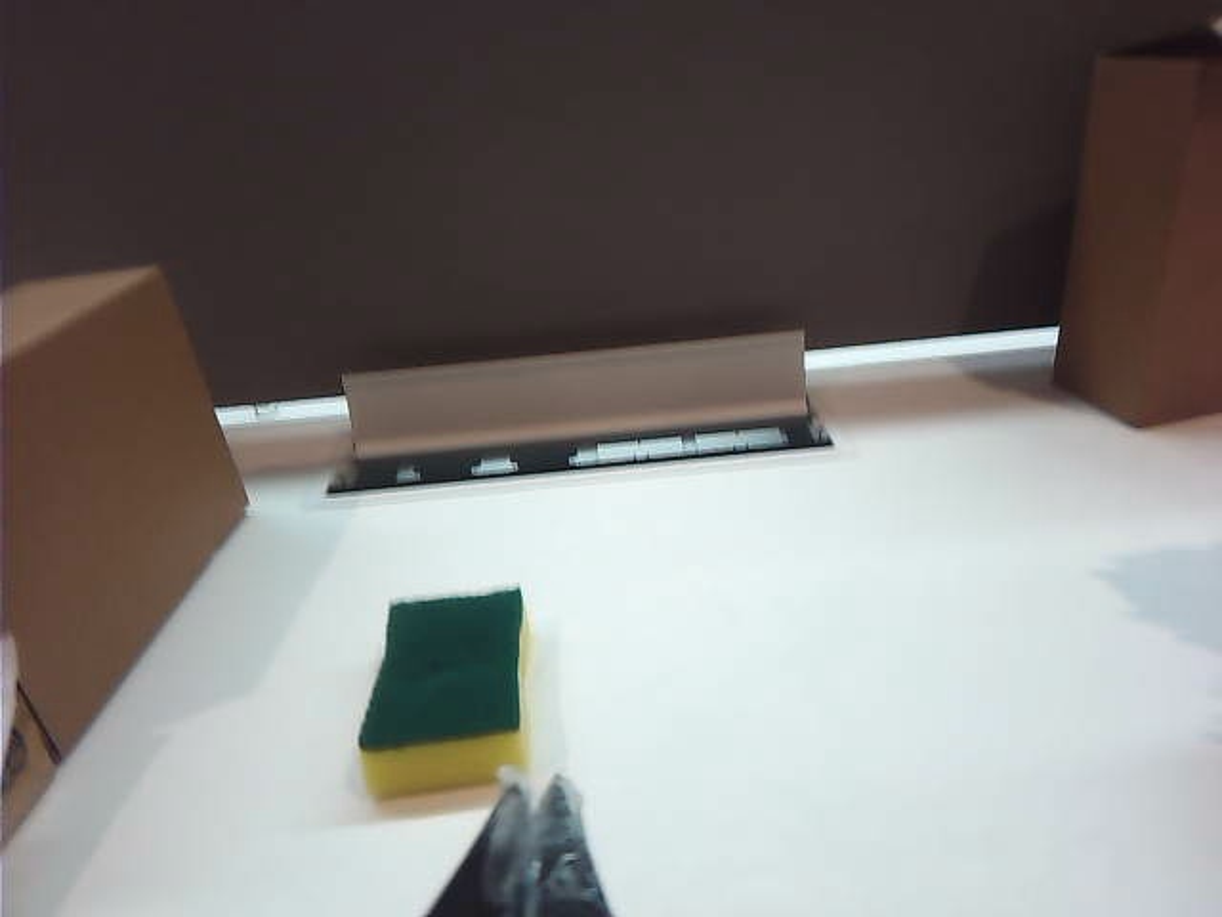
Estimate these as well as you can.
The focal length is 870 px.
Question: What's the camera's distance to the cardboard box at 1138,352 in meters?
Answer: approximately 0.598 m

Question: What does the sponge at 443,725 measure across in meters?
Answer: approximately 0.068 m

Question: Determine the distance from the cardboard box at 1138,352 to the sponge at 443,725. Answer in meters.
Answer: approximately 0.520 m

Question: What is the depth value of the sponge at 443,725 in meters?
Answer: approximately 0.376 m

